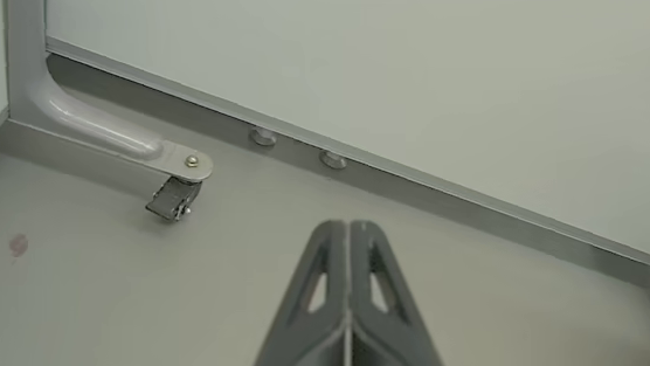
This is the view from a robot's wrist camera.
Along the viewing direction, how far away is the surface at (288,64), in cm? Round it. Return JSON.
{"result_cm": 67}
How far away does the surface at (621,267) sit from the point where this was shot, in cm? Round it. Return JSON.
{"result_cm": 91}
What's the distance to the surface at (77,230) from the camera position, in cm? Round it. Return JSON.
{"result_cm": 60}
I'd like the distance from the camera to the surface at (557,135). (Unit: cm) Round it. Return JSON.
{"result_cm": 71}
Depth estimate for the surface at (28,90), please. (Unit: cm) Round it. Return JSON.
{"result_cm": 55}
How much is the distance from the surface at (28,90) to the surface at (312,73), in cm? Round it. Return JSON.
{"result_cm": 30}
What's the spatial distance between the surface at (288,64) and the surface at (77,230), in cm? Round it. Return JSON.
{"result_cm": 30}
